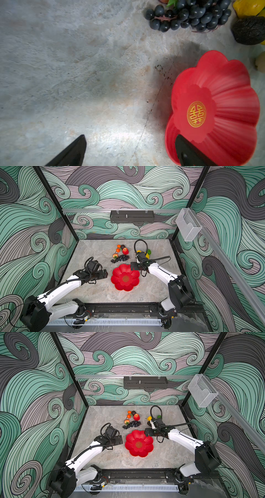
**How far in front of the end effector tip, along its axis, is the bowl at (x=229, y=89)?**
13.5 centimetres

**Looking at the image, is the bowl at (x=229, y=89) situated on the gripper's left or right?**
right

